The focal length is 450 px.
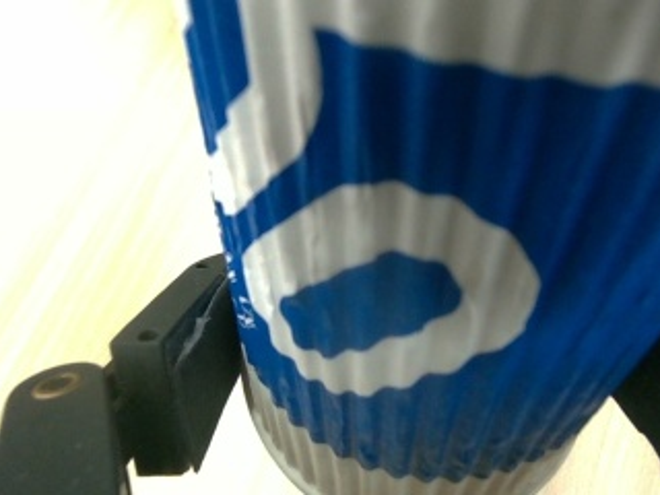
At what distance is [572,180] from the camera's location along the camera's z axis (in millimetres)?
42

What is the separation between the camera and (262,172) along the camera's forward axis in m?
0.051

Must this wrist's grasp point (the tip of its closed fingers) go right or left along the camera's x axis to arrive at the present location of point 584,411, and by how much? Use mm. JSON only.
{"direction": "right", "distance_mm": 21}

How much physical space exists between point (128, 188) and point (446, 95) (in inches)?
8.25

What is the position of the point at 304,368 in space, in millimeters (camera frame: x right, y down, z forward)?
(-4, 17, 65)

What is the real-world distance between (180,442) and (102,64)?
8.82 inches

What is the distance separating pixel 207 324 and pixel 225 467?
0.456 feet

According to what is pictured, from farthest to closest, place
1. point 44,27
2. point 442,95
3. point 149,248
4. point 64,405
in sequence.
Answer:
point 44,27, point 149,248, point 64,405, point 442,95

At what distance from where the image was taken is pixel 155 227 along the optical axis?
0.704 ft

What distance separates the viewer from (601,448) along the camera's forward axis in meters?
0.177

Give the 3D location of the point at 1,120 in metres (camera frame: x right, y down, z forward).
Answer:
(-0.160, -0.062, 0.233)

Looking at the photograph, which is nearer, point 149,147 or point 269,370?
point 269,370

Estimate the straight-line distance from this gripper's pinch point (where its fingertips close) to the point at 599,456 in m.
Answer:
0.138

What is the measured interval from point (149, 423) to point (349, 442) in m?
0.030

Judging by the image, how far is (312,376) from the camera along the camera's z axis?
6.5 centimetres

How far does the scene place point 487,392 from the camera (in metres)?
0.059

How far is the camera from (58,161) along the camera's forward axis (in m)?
0.226

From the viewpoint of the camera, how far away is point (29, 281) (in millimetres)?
215

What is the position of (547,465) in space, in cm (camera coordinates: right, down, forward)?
(3.8, 3.8, 7.5)

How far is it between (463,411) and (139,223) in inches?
7.51

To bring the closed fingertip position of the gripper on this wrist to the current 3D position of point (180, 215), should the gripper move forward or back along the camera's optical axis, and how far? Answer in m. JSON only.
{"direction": "forward", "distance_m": 0.103}

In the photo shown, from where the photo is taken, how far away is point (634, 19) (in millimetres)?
33

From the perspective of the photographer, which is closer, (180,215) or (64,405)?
(64,405)

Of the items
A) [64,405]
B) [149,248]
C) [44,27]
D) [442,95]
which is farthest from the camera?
[44,27]

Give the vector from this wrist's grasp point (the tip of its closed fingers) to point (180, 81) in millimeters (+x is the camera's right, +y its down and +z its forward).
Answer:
(-94, -90, 118)

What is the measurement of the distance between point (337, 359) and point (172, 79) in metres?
0.212

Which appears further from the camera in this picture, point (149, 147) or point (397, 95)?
point (149, 147)
